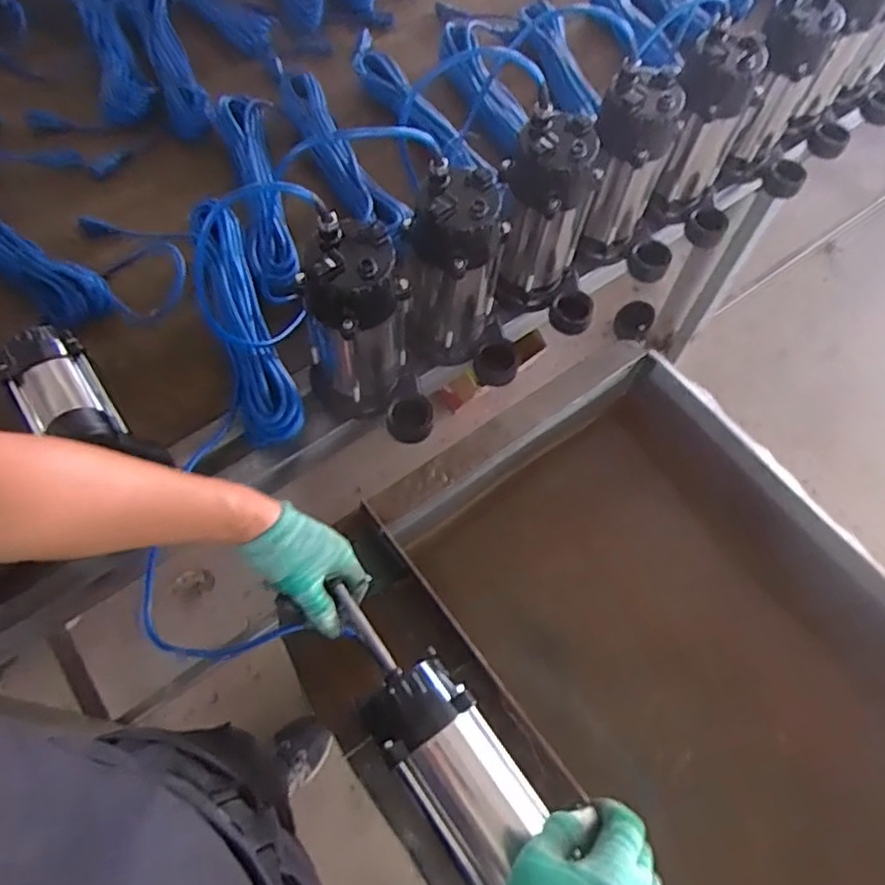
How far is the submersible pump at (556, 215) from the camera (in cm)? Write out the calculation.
Edge pixels: (545, 95), (530, 311)
True size: about 26.1 cm
Size in pixels = sqrt((545 - 530)^2 + (311 - 95)^2) = 217 px
Focal length: about 660 px
Distance from the camera = focal length * true size / size in pixels = 660 * 26.1 / 217 = 79.4 cm
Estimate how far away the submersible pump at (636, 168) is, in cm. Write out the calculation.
Edge pixels: (637, 60), (609, 265)
True size: about 26.5 cm
Size in pixels = sqrt((637 - 609)^2 + (265 - 60)^2) = 207 px
Distance from the camera = focal length * true size / size in pixels = 660 * 26.5 / 207 = 84.5 cm
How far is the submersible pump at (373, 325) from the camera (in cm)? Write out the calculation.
Edge pixels: (358, 221), (397, 441)
True size: about 24.3 cm
Size in pixels = sqrt((397 - 358)^2 + (441 - 221)^2) = 223 px
Distance from the camera = focal length * true size / size in pixels = 660 * 24.3 / 223 = 71.9 cm
